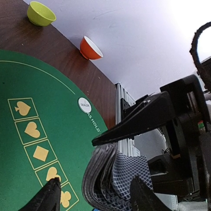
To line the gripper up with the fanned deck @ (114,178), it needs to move 1.2 centimetres to the right.
